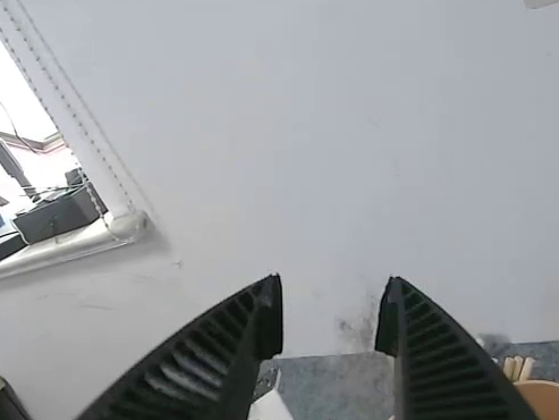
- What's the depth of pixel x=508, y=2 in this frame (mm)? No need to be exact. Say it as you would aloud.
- Three hundred eighty-three millimetres.
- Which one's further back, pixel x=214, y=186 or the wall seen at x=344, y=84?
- Pixel x=214, y=186.
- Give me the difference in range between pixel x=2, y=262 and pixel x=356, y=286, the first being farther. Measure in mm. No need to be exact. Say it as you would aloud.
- Two hundred fifty-eight millimetres.
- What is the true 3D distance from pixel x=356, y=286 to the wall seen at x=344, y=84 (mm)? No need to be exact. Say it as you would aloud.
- Two hundred forty-seven millimetres.
